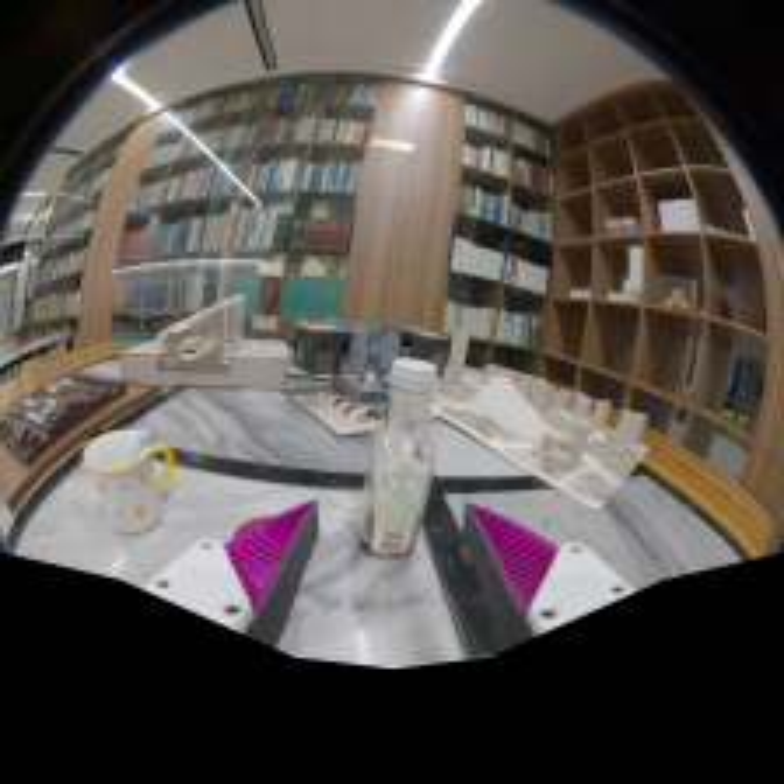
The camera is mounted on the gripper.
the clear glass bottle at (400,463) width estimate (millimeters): 54
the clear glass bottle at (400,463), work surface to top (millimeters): 202
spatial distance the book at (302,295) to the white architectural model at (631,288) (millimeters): 2292
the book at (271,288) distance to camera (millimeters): 2082
